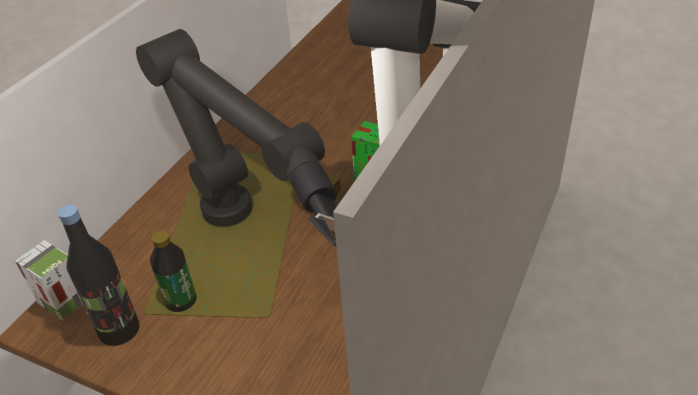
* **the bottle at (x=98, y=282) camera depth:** 1.17m
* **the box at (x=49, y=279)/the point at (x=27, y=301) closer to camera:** the box at (x=49, y=279)
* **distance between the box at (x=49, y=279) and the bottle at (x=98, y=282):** 0.16m
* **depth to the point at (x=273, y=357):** 1.24m
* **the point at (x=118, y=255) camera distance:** 1.45m
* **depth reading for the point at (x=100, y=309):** 1.21m
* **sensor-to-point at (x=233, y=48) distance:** 2.25m
